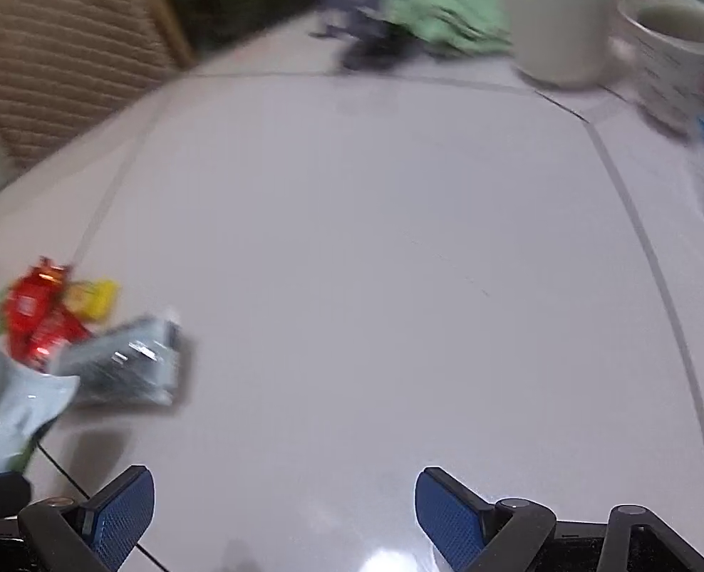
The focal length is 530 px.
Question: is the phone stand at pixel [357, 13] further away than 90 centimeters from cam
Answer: No

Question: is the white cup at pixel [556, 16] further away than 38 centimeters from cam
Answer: No

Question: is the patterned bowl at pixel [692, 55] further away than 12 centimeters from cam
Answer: Yes

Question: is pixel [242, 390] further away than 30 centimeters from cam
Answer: No

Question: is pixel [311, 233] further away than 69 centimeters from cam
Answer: No

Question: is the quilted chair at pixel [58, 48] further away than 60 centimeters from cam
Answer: Yes

